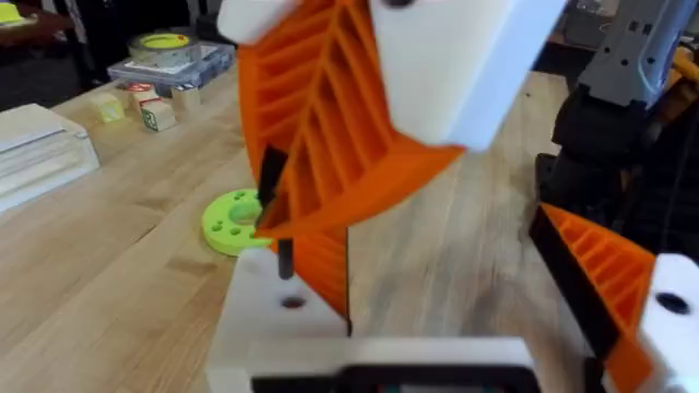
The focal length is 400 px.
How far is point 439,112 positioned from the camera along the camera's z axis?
0.081 m

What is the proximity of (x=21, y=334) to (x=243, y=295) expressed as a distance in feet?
0.871

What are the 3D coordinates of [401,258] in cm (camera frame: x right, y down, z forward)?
(5.4, 5.7, 39.3)

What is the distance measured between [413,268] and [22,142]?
0.436 meters

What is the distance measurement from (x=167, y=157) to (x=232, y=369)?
17.14 inches

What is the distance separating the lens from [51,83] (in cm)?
270.4

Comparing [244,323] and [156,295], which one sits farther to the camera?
[156,295]

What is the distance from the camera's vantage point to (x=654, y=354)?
153mm

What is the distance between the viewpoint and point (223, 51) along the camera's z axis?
0.739m

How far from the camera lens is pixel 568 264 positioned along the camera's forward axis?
0.629ft

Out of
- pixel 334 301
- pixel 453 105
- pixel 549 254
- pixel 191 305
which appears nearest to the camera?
pixel 453 105

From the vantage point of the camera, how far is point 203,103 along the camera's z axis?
2.094ft

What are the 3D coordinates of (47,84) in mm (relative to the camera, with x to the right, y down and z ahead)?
(-2019, -783, 2685)

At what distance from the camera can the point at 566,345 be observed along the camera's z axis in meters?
0.327

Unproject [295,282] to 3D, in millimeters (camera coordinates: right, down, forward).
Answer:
(-21, 34, 165)

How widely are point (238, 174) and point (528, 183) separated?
368 mm

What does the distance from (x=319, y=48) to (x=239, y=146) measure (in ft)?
1.462

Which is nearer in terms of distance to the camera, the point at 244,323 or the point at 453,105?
the point at 453,105

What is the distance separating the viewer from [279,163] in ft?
0.422

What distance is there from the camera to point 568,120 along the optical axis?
0.412 m

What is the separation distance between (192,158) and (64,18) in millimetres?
1200

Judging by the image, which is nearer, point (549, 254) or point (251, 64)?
point (251, 64)

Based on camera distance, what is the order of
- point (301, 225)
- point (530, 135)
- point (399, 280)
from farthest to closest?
1. point (530, 135)
2. point (399, 280)
3. point (301, 225)
